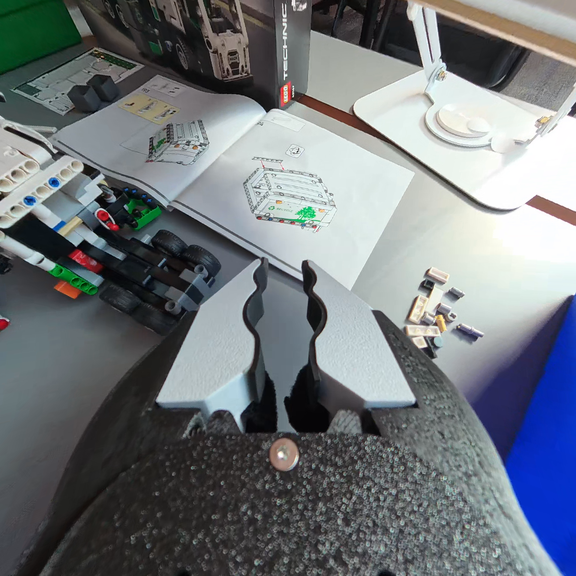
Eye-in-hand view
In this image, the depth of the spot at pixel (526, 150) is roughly 0.264 metres.
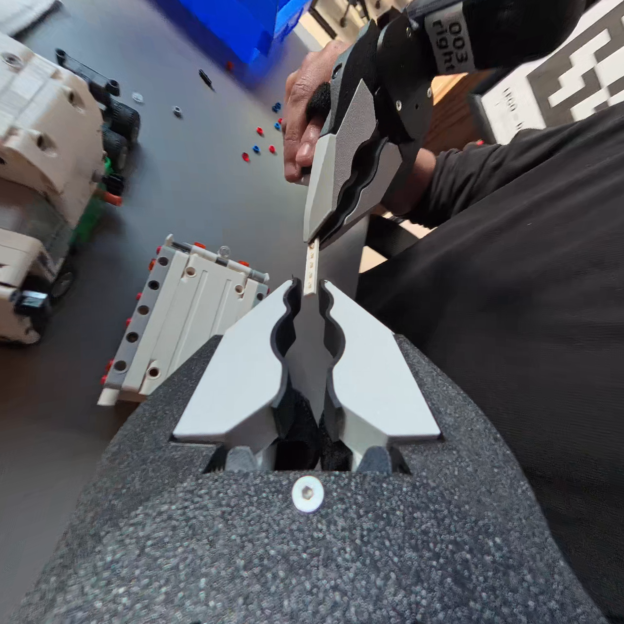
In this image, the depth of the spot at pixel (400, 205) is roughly 0.441 metres.
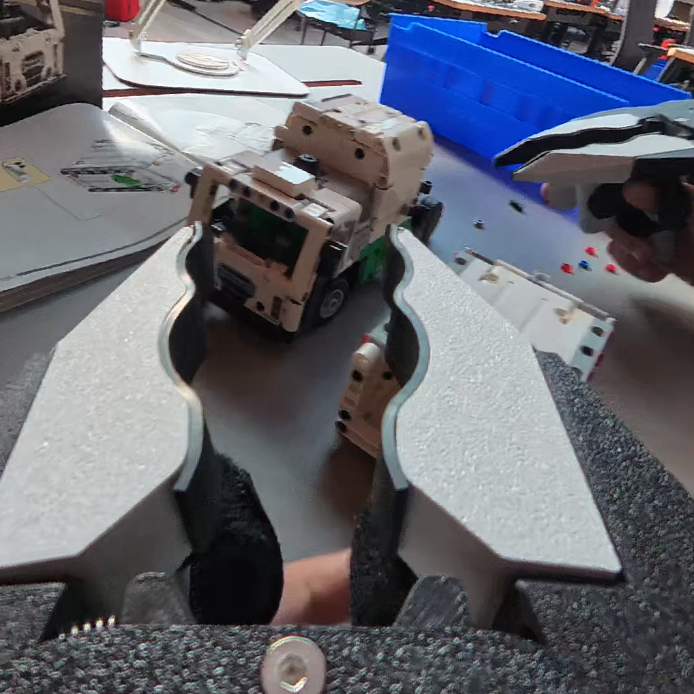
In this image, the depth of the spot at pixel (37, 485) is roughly 0.070 metres.
